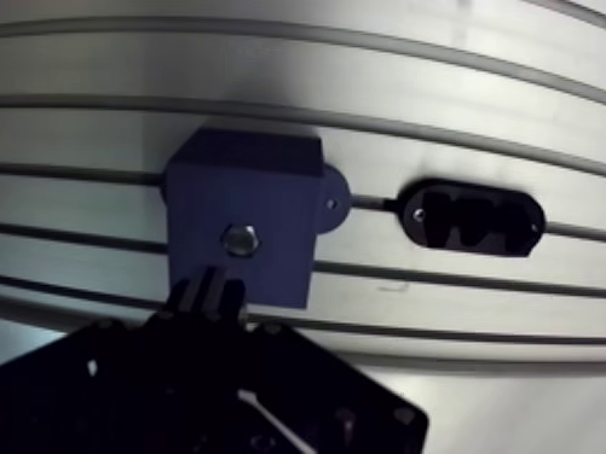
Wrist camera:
Which one is deeper in the image, the spot at (511, 277) or the spot at (173, 207)?
spot at (511, 277)
From the camera, how far is the spot at (253, 231)? [meters] Just the number.
0.224
Does the camera see the spot at (209, 56) at a greater distance than the spot at (576, 244)?
No
For this image, determine the depth of the spot at (463, 108). [meters] Just the number.
0.263
Need depth of the spot at (159, 95) from the camera. [meters] Just the number.
0.268
